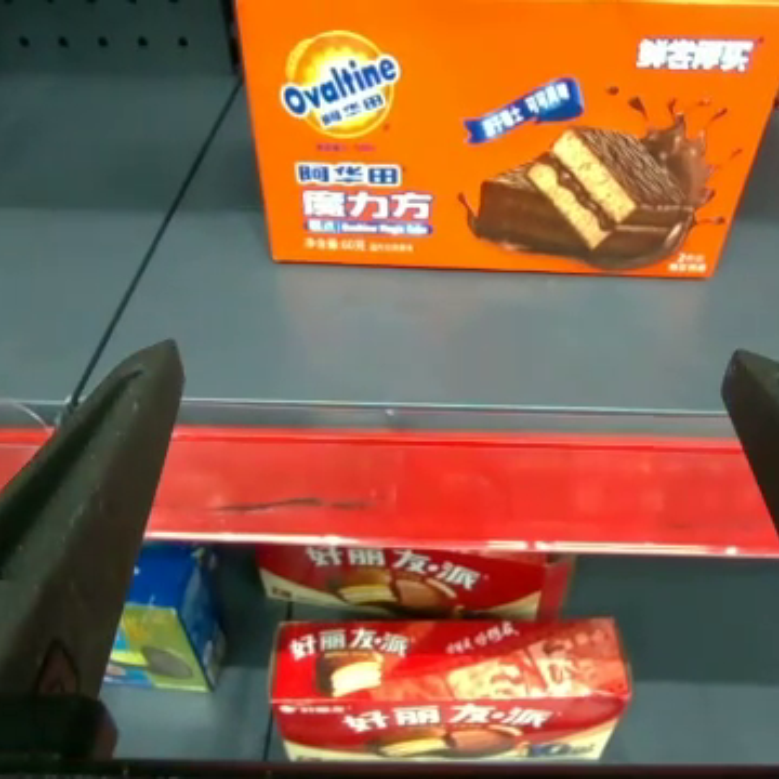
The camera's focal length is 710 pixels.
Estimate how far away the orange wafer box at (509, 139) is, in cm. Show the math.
Actual size ≈ 17.8 cm
Opposite edges: (254, 139), (760, 139)
Size in pixels = 760 - 254 = 506 px
Depth = focal length · actual size / size in pixels = 710 · 17.8 / 506 = 25.0 cm
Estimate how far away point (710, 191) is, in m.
0.26
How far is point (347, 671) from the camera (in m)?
0.48
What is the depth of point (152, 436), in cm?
11.0
